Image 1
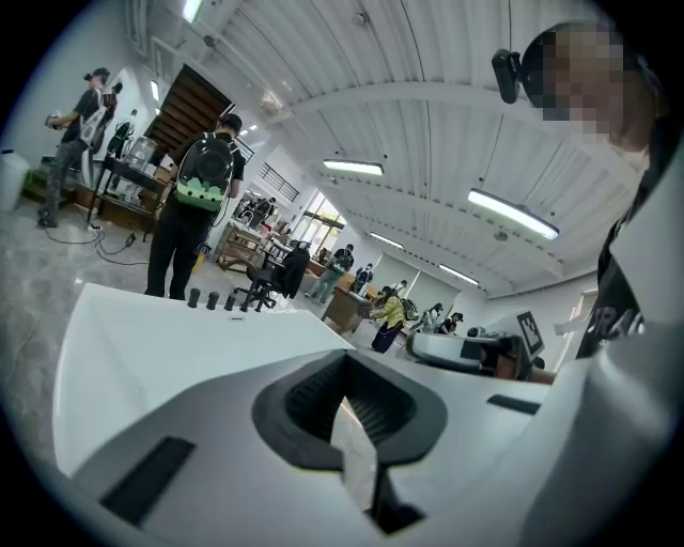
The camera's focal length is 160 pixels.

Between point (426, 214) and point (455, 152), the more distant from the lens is point (426, 214).
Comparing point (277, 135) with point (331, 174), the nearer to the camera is point (277, 135).
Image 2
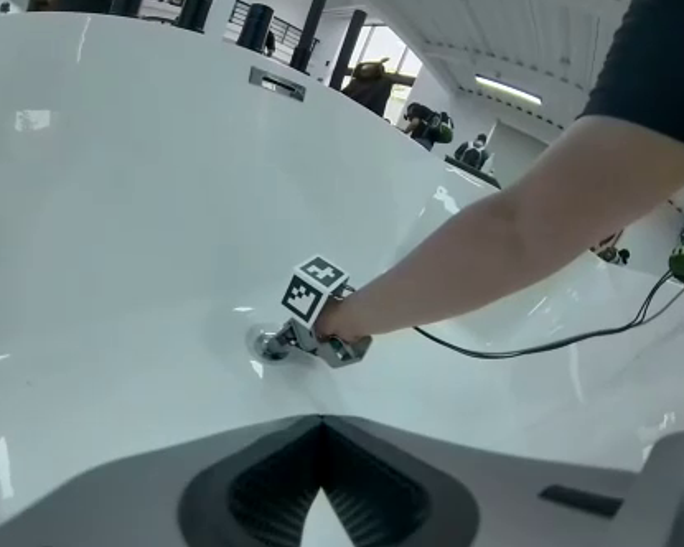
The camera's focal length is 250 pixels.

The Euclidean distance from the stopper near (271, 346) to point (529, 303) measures 0.86 m.
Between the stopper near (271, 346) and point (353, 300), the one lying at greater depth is the stopper near (271, 346).
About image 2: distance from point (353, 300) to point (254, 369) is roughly 0.20 m
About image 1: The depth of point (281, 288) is 1.90 m.
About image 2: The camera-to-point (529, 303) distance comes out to 0.77 m.
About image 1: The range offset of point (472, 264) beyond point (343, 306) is 1.01 m.
